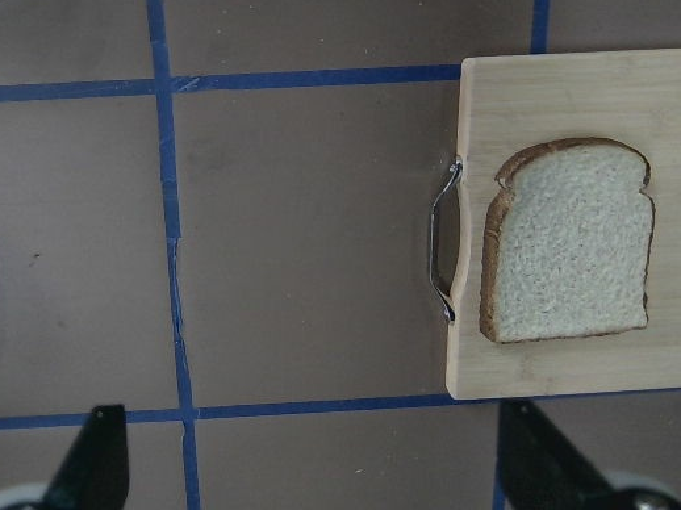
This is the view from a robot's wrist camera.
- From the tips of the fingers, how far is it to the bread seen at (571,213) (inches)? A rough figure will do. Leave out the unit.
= 12
